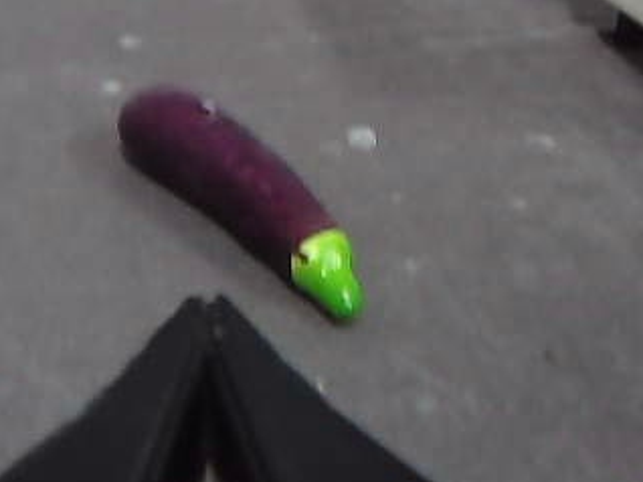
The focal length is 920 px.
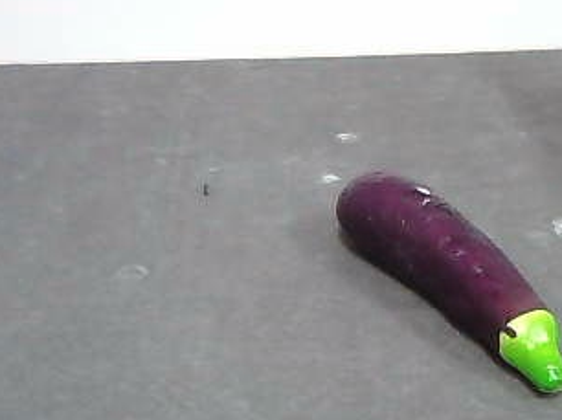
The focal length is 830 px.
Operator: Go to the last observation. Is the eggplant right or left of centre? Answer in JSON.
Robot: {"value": "right"}
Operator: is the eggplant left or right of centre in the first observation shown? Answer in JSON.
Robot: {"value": "left"}
